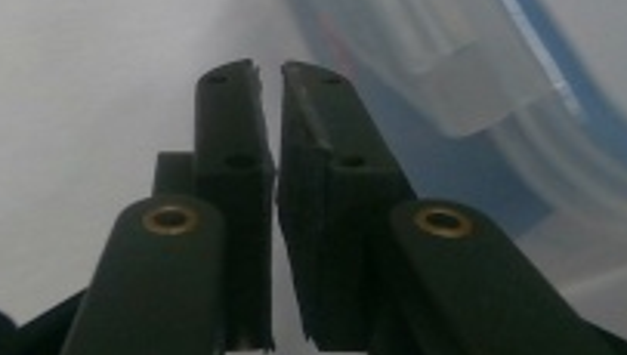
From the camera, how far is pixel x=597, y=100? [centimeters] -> 7.8 cm
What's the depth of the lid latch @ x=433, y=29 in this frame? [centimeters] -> 8.7 cm
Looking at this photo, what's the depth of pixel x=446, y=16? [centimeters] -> 8.6 cm
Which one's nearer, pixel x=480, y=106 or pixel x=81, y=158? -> Pixel x=480, y=106
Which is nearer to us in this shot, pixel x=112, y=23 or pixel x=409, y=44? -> Pixel x=409, y=44
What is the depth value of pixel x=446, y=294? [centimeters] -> 6.7 cm
